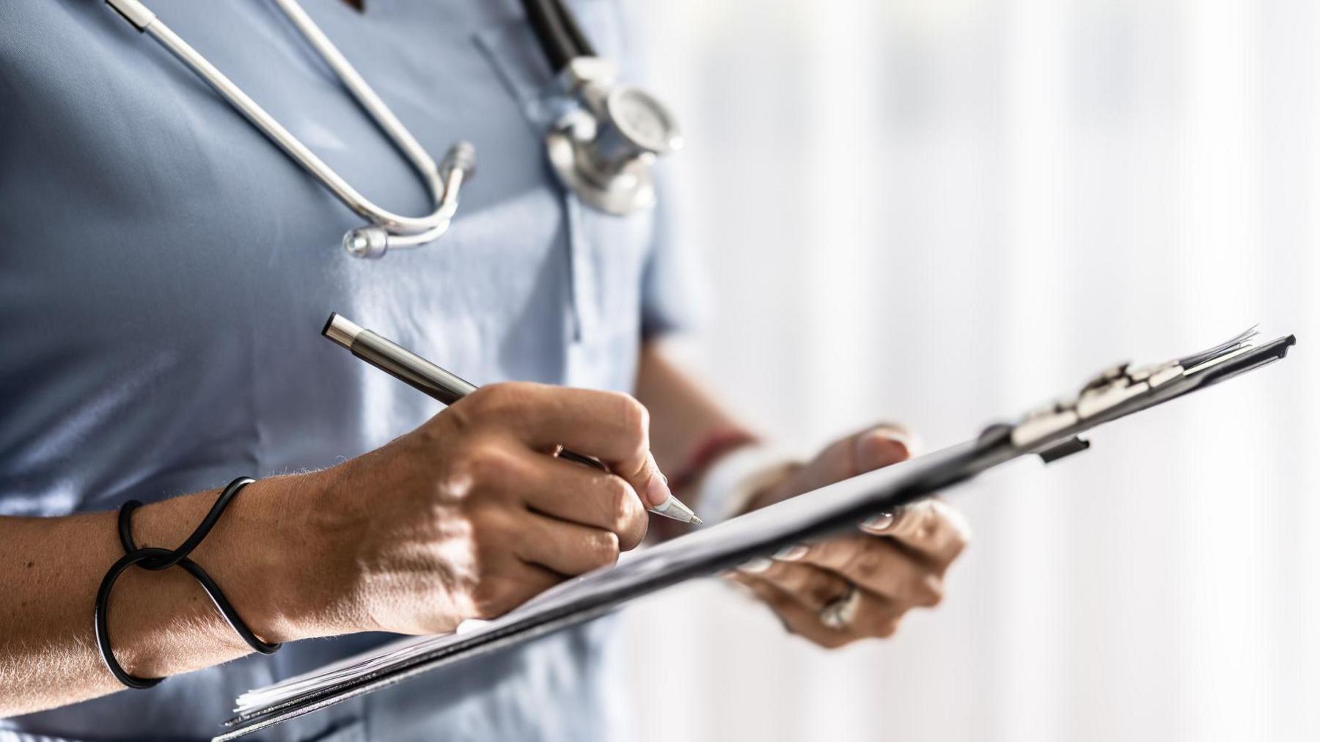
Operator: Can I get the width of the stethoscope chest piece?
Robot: ~5.3 cm
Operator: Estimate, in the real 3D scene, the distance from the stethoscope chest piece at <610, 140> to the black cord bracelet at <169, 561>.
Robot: ~24.8 cm
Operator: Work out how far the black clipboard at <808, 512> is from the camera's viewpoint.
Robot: ~30.8 cm
